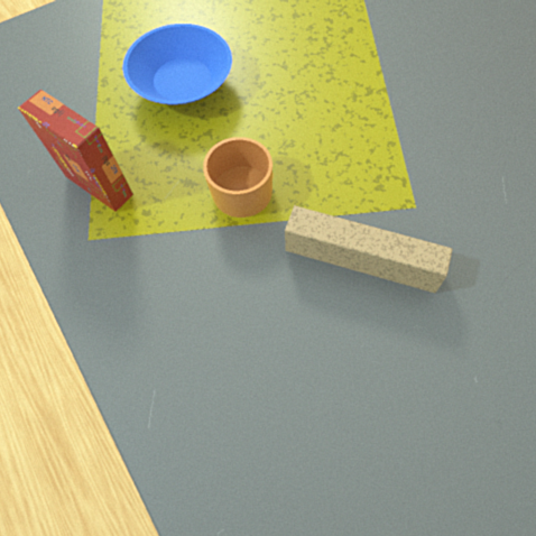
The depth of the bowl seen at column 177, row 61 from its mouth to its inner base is 0.8 in.
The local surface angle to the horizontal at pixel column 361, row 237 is 0°.
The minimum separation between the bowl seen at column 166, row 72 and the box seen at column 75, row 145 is 2.7 in.
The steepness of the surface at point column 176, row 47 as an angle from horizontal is 46°.
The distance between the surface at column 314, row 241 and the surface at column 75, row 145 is 6.9 in.
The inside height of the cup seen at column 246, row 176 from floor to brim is 1.3 in.
